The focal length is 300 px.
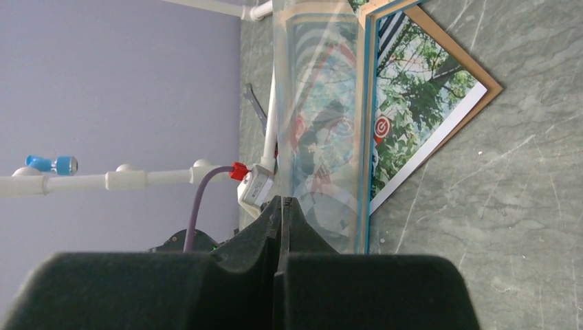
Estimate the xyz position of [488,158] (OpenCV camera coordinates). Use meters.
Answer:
(0.183, -0.005, 0.283)

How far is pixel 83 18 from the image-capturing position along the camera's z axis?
0.735 metres

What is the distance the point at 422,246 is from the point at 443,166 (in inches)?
3.83

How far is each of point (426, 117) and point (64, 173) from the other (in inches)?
25.02

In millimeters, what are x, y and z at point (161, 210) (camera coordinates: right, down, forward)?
(-376, 131, 827)

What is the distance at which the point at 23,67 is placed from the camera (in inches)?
26.80

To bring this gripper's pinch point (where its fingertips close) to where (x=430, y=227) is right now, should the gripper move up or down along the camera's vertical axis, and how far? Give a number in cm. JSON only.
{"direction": "down", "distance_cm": 5.3}

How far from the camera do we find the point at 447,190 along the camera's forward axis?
1.049 feet

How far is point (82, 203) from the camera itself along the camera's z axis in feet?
2.420

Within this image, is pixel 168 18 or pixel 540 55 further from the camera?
pixel 168 18

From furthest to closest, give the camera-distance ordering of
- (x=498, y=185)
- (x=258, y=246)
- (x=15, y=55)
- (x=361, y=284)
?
(x=15, y=55) → (x=498, y=185) → (x=258, y=246) → (x=361, y=284)

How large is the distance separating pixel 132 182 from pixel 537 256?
585mm

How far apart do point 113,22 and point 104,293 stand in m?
0.946

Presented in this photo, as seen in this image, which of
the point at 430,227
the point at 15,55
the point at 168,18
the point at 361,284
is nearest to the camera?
the point at 361,284

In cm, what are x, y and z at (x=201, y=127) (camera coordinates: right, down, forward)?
(-28.0, -10.7, 87.6)

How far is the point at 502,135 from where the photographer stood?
0.895ft

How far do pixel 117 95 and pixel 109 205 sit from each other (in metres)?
0.285

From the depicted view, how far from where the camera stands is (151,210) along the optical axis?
0.813 metres

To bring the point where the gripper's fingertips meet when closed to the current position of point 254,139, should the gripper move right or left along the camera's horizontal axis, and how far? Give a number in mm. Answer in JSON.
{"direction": "left", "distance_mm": 108}

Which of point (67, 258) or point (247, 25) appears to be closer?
point (67, 258)

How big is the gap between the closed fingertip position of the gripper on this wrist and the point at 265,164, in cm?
52.7

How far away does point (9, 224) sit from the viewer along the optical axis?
26.64 inches

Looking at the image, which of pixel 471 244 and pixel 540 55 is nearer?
pixel 540 55

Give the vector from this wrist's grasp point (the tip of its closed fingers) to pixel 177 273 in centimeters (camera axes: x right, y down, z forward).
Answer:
(-0.7, -0.7, -11.7)

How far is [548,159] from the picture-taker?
242mm

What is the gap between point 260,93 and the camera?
2.523ft

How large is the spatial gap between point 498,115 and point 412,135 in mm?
95
